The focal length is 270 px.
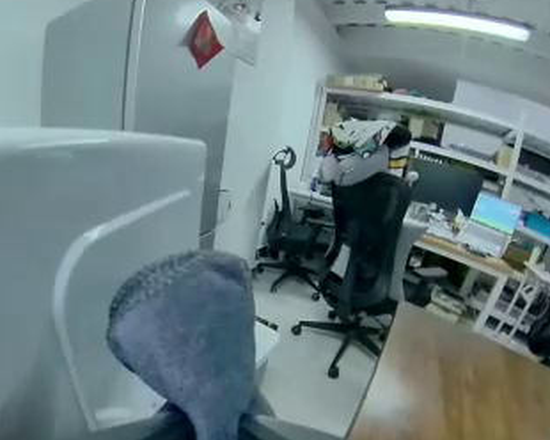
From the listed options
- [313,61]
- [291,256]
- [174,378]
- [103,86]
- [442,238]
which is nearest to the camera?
[174,378]

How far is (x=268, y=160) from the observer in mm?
2092

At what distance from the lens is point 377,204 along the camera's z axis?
1221mm

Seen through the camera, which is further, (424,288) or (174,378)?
(424,288)

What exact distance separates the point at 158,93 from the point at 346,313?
1.230 m

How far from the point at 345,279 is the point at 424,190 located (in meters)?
1.480

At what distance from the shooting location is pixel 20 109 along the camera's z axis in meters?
0.773

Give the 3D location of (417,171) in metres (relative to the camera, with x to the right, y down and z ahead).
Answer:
(1.238, -0.452, 2.315)

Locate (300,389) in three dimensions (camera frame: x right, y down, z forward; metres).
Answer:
(0.159, 0.837, 1.182)

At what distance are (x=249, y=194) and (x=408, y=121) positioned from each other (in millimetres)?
2108

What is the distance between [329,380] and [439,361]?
1011 mm

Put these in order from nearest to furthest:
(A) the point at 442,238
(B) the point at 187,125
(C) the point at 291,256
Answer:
1. (B) the point at 187,125
2. (A) the point at 442,238
3. (C) the point at 291,256

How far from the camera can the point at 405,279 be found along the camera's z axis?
130.8 cm

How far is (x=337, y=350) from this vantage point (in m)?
1.537

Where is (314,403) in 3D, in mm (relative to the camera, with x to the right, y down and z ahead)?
(227, 868, 1108)

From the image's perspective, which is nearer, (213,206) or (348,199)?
(213,206)

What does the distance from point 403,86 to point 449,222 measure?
217.1 centimetres

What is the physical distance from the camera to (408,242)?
119.8 cm

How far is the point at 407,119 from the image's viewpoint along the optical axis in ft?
9.732

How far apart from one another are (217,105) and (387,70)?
3161mm

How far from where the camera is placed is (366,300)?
1.237 m

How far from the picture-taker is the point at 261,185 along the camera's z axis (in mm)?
2101

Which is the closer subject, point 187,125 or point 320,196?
point 187,125
